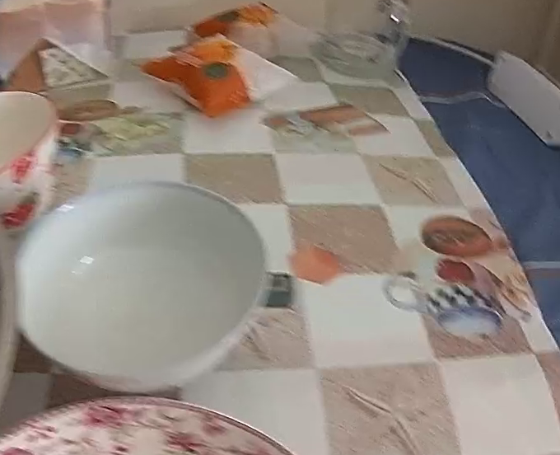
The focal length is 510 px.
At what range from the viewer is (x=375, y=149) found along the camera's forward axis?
39.8 centimetres

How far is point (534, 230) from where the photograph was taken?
13.76 inches

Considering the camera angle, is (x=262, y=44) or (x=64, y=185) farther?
(x=262, y=44)

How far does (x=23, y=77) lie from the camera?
0.417m

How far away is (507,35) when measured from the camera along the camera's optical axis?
61.6cm

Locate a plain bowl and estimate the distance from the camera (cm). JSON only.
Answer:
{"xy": [141, 287], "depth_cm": 25.0}

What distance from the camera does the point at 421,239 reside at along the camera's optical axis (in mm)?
325

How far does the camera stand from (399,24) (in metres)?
0.428

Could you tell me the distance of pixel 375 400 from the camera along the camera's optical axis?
235 mm

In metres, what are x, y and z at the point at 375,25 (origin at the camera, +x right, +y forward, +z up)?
(0.099, 0.472, 0.202)

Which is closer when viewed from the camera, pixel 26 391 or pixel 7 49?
pixel 26 391

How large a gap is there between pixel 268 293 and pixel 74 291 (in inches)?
4.13

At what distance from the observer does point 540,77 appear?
46.7cm

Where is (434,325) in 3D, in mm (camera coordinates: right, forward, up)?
(88, 274, -52)

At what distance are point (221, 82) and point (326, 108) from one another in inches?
3.82

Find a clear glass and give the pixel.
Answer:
(363, 7)

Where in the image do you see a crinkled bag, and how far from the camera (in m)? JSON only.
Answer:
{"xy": [46, 7], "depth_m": 0.376}

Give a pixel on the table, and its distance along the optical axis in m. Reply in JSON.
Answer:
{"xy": [371, 196], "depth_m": 0.353}

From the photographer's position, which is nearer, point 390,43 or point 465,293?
point 465,293

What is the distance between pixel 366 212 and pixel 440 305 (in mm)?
84

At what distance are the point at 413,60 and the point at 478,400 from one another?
0.414m
